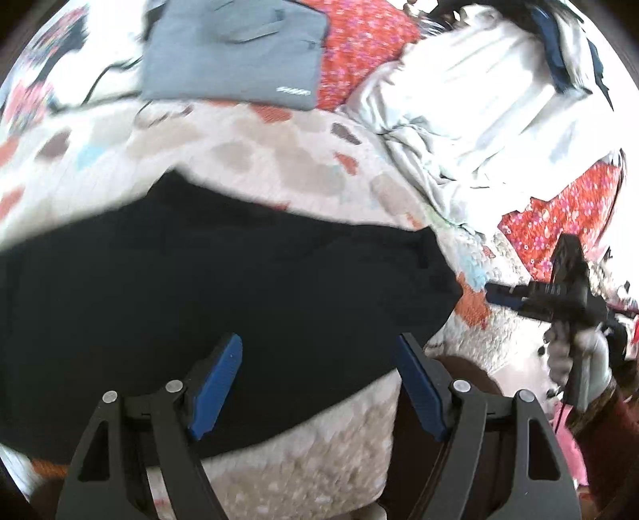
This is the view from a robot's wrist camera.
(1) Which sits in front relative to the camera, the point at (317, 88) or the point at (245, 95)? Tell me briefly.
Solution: That's the point at (245, 95).
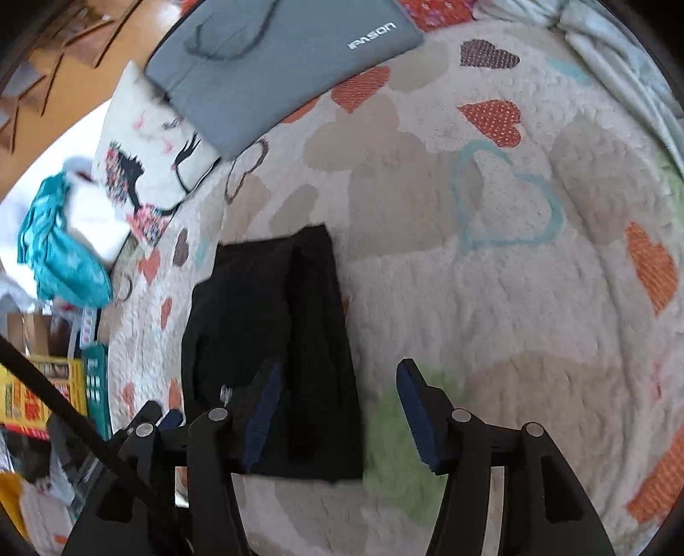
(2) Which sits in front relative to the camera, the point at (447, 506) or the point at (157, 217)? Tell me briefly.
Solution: That's the point at (447, 506).
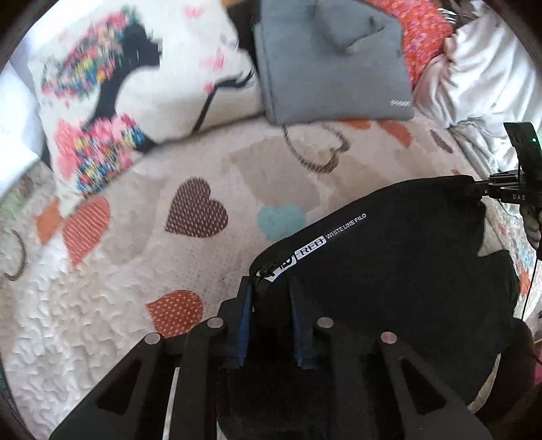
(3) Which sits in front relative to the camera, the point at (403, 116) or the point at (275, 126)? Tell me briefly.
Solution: That's the point at (275, 126).
